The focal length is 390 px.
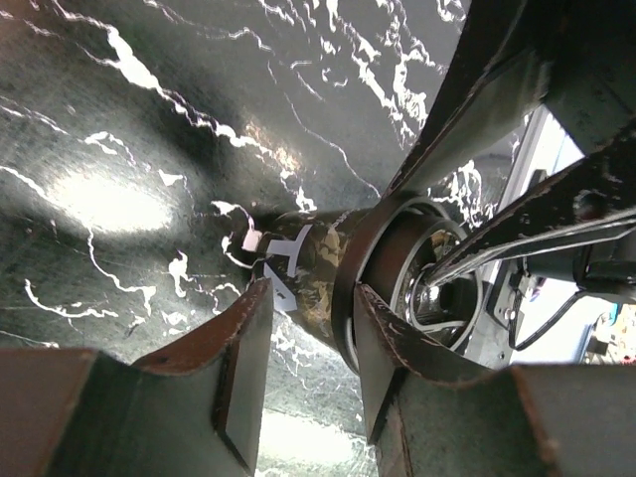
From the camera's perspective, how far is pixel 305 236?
18.7 cm

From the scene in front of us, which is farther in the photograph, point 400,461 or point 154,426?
point 400,461

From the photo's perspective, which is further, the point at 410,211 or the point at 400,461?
the point at 410,211

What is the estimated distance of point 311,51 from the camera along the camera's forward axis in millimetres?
241

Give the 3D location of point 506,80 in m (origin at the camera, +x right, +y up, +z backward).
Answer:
(0.060, 0.052, -0.124)

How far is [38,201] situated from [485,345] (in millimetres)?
444

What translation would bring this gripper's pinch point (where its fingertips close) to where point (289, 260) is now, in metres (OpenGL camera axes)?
(-0.012, 0.010, -0.038)

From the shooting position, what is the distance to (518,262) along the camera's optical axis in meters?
0.459

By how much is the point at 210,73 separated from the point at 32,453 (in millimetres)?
204

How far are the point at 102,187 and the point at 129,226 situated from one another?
2.1 cm

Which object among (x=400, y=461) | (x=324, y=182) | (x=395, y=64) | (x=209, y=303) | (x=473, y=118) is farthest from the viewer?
(x=395, y=64)

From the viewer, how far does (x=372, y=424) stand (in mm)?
103

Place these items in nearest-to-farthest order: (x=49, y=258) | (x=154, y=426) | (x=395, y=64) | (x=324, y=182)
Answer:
(x=154, y=426), (x=49, y=258), (x=324, y=182), (x=395, y=64)

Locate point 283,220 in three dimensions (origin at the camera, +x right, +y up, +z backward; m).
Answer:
(-0.020, 0.013, -0.222)

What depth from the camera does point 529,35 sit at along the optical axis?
11.1 centimetres

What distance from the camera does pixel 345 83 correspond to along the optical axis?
0.263m

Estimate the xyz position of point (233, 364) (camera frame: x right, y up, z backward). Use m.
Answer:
(-0.017, -0.024, -0.077)

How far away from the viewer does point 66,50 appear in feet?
0.525

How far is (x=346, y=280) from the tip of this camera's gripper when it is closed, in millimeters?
13

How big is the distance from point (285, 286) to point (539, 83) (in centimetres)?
13.5

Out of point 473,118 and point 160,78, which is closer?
point 473,118

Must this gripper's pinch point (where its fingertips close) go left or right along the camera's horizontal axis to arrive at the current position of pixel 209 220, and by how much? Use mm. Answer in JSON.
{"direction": "left", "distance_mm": 58}

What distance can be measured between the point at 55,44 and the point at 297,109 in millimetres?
126

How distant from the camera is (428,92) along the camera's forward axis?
324mm

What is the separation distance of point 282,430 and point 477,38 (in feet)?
0.829

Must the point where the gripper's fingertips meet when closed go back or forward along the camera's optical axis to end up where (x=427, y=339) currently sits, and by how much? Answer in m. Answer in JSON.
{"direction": "back", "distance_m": 0.057}

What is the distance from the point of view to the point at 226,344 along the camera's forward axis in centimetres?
8.4
